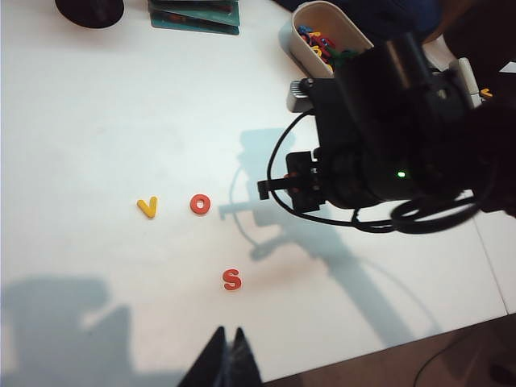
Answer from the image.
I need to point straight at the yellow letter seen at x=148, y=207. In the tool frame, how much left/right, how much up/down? left 127 millimetres; down 137 millimetres
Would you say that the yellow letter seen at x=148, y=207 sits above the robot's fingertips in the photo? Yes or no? yes
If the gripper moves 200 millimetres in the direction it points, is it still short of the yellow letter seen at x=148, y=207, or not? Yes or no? yes
